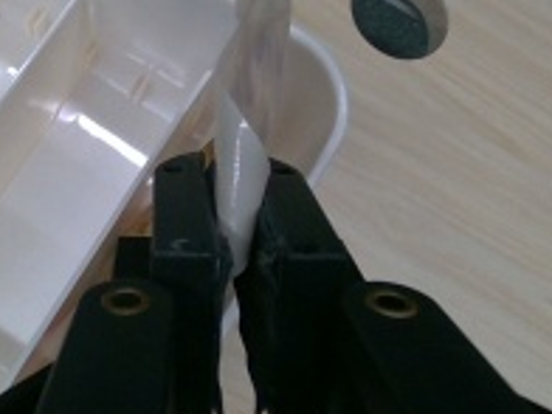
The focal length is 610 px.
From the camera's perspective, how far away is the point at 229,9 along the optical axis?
183 millimetres

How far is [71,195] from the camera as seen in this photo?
9.36 inches

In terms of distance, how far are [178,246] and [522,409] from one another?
0.039 metres

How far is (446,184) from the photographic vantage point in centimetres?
29.1

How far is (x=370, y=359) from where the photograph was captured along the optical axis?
0.215 ft

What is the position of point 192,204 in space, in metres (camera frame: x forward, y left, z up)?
(0.088, 0.012, 0.000)

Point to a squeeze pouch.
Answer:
(254, 60)

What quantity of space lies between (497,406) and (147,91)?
211mm

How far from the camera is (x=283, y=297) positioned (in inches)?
3.03

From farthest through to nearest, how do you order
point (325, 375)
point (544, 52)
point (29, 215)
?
point (544, 52) → point (29, 215) → point (325, 375)

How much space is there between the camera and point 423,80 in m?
0.299

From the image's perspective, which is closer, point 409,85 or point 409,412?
point 409,412

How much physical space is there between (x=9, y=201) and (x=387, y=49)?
0.188 metres

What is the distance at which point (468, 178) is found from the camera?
295 millimetres

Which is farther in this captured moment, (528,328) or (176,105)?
(528,328)

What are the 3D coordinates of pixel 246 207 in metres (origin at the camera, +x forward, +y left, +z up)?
(0.089, 0.005, 0.000)

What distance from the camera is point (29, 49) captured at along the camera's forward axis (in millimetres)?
243
